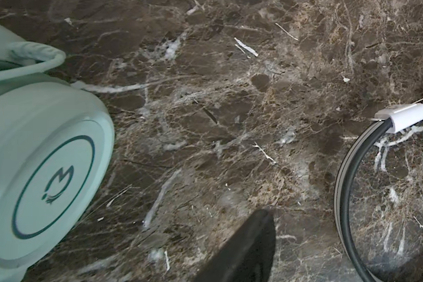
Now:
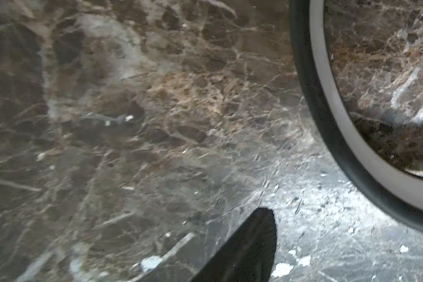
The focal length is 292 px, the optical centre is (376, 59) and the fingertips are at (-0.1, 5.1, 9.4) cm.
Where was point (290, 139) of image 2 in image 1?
out of view
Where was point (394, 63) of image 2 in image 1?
[379, 226]
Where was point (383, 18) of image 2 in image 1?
[367, 204]
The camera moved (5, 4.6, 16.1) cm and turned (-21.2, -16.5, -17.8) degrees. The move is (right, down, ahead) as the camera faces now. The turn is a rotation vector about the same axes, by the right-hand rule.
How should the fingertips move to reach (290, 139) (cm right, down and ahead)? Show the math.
In image 1: out of view, so can't triangulate
Depth ≈ 14.8 cm
Right of the camera ≈ -4.3 cm
Down from the camera ≈ 3.8 cm
Offset = (right, down, depth) − fingertips = (-4.3, 3.8, 14.8) − (-0.1, 5.1, 9.4) = (-4.2, -1.3, 5.4) cm
Between the fingers? no
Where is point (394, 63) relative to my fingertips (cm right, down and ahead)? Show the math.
In image 1: (379, 226)
Lens distortion: small, but non-square pixels can throw off triangulation
Depth ≈ 15.2 cm
Right of the camera = (x − centre x) × depth ÷ focal length = (394 − 376) × 15.2 ÷ 292 = 0.9 cm
Down from the camera = (y − centre y) × depth ÷ focal length = (63 − 59) × 15.2 ÷ 292 = 0.2 cm
Offset = (right, down, depth) − fingertips = (0.9, 0.2, 15.2) − (-0.1, 5.1, 9.4) = (1.0, -4.9, 5.8) cm
Between the fingers? no
